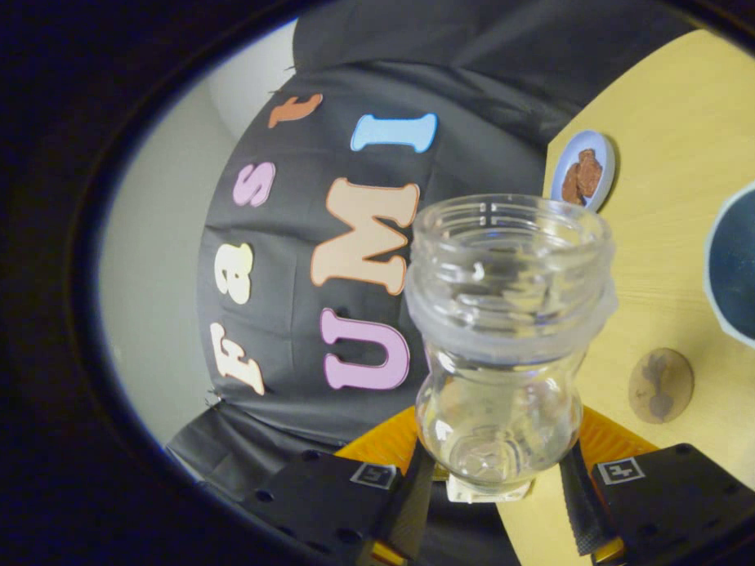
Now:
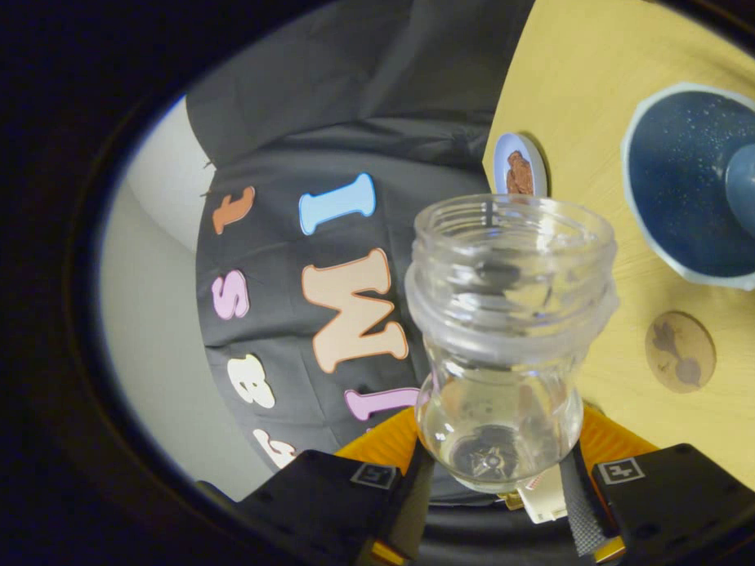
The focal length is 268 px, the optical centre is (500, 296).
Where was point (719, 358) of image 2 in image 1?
[692, 403]
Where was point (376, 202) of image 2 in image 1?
[432, 143]
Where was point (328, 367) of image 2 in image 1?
[317, 279]
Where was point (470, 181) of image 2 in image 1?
[529, 157]
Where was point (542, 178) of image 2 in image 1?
[607, 184]
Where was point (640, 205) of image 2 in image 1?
[711, 257]
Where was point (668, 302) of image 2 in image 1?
[673, 341]
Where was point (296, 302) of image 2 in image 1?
[314, 207]
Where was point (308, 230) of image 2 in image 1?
[356, 147]
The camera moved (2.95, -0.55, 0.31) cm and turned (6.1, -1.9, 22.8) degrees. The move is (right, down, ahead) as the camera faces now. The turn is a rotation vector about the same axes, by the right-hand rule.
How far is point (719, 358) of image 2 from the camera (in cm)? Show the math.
Match in image 1: (692, 403)
Lens distortion: too large to triangulate
Estimated depth: about 14.2 cm
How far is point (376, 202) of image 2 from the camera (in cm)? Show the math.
Match in image 1: (432, 143)
Lens distortion: too large to triangulate
Estimated depth: about 69.4 cm
